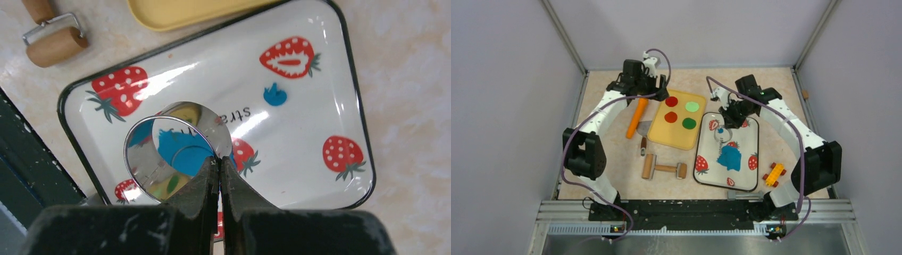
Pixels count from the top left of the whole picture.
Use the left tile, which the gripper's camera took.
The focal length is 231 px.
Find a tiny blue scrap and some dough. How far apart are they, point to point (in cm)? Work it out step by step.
Tiny blue scrap: at (275, 95), depth ≈ 27.6 cm
Dough: at (183, 149), depth ≈ 29.7 cm
Gap across the image ≈ 13.2 cm
Depth gap = 29.7 − 27.6 = 2.1 cm
Distance = √(gap across the image² + depth gap²) = √(13.2² + 2.1²) = 13.4 cm
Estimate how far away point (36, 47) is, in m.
0.256
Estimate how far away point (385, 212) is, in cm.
31.1
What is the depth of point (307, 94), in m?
0.273
